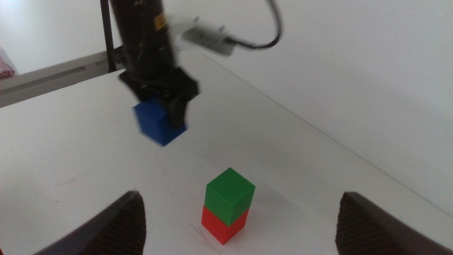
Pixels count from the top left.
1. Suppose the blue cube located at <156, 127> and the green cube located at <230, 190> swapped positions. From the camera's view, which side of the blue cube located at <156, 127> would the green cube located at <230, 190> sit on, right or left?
Left
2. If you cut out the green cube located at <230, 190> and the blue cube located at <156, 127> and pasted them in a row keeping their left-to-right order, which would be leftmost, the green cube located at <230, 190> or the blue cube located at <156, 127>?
The blue cube
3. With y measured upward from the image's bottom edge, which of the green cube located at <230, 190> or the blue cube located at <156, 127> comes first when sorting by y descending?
The blue cube
